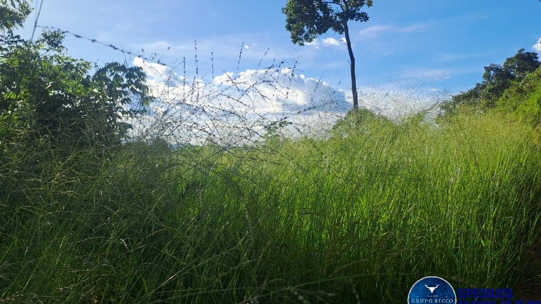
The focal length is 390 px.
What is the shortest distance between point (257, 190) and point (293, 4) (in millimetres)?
13586

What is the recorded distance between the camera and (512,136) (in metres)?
5.60

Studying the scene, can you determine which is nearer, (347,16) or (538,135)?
(538,135)

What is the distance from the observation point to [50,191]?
6.81 ft

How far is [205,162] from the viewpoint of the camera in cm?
269

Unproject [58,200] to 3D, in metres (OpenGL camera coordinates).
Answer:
(-1.24, -0.29, -2.23)

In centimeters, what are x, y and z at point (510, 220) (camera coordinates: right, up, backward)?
(181, -52, -298)

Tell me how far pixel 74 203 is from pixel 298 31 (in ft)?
48.0

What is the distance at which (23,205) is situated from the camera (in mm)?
2305

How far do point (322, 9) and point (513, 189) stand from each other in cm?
1285

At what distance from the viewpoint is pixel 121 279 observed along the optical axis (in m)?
1.72

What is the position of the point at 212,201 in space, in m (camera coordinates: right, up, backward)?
(-0.36, -0.30, -2.35)

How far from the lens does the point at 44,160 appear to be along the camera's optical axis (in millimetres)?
2504

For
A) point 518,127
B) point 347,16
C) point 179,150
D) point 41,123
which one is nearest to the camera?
point 179,150

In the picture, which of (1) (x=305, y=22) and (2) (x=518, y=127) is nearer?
(2) (x=518, y=127)

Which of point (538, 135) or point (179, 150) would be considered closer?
point (179, 150)

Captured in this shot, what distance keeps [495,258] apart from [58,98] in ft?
13.3

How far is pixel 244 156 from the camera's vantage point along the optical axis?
9.19 ft

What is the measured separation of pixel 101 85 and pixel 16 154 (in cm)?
208

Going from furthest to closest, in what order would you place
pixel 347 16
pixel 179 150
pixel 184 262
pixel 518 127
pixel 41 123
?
1. pixel 347 16
2. pixel 518 127
3. pixel 41 123
4. pixel 179 150
5. pixel 184 262

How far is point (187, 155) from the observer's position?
2835 mm

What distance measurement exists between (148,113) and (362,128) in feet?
8.56

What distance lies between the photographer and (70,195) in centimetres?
211
